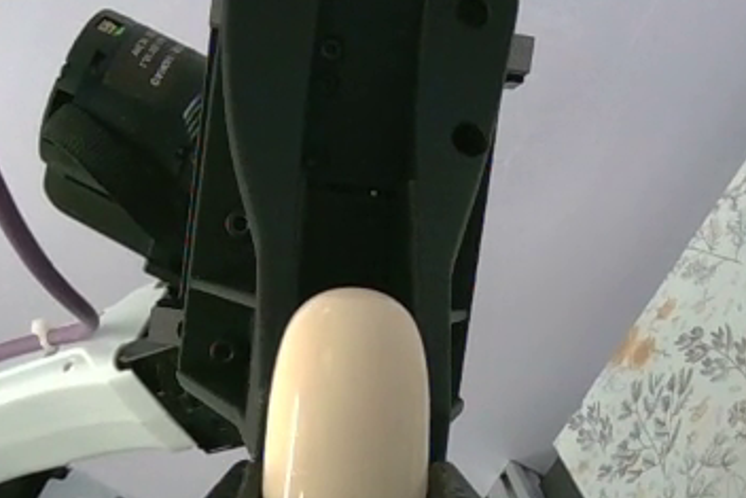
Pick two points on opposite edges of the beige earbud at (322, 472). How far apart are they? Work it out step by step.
Actual span ≈ 2.2 cm
Edges: (263, 470), (426, 477)
Span in the image = √((426 − 263)² + (477 − 470)²) = 163 px
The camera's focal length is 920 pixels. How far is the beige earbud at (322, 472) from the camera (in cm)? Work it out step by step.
Distance from the camera = focal length × actual span / span in the image = 920 × 2.2 / 163 = 12.4 cm
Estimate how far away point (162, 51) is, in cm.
29.2
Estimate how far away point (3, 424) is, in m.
0.417
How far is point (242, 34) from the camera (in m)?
0.197
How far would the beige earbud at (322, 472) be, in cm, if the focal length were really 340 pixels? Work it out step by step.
Distance from the camera = focal length × actual span / span in the image = 340 × 2.2 / 163 = 4.6 cm
